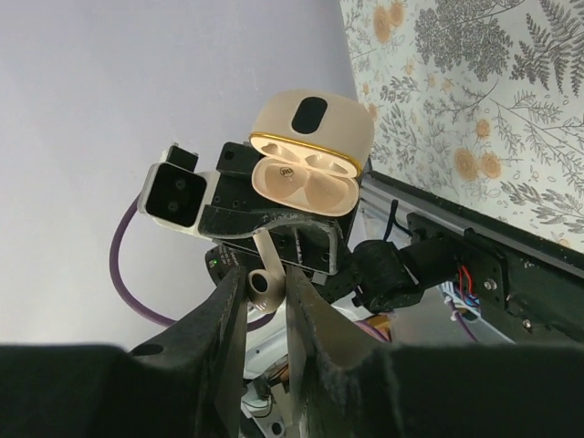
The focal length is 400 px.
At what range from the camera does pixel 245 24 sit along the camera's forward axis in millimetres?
679

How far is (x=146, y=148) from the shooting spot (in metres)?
0.698

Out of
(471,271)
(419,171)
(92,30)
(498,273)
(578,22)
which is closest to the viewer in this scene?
(578,22)

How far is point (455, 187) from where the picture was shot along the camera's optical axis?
0.498 m

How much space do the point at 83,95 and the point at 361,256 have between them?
52.8 cm

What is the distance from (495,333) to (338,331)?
0.509 meters

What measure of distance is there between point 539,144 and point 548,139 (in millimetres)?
12

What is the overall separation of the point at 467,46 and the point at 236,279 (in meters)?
0.381

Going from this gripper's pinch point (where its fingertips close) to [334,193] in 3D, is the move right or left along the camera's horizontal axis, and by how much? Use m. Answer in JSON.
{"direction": "right", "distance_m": 0.029}

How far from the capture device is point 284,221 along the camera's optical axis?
0.211m

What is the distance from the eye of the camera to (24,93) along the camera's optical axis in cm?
62.1

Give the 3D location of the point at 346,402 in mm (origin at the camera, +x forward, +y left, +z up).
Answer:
(47, -6, -22)

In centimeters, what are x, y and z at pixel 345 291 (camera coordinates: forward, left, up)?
(41.8, -5.5, -7.6)

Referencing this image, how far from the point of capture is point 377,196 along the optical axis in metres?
0.746

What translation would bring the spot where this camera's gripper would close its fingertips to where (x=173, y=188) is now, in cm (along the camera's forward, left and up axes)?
(14.5, 8.0, 4.3)

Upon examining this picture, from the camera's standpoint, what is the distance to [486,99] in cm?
39.6

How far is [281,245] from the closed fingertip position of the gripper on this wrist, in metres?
0.115

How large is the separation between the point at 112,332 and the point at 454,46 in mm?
775

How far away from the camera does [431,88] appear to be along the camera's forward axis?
47.5 cm

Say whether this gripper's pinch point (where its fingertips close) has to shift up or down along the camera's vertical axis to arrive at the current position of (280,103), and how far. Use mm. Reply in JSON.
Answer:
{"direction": "up", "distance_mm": 71}

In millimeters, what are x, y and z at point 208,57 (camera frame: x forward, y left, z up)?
(680, 146, 280)

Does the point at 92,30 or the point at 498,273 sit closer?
the point at 498,273

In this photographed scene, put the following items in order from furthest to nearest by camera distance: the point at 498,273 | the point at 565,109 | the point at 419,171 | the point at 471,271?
the point at 419,171, the point at 471,271, the point at 498,273, the point at 565,109

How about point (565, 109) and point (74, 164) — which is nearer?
point (565, 109)

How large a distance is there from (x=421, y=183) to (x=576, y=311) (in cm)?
25.1

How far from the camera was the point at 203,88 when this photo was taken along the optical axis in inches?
27.31

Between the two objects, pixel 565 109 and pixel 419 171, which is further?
pixel 419 171
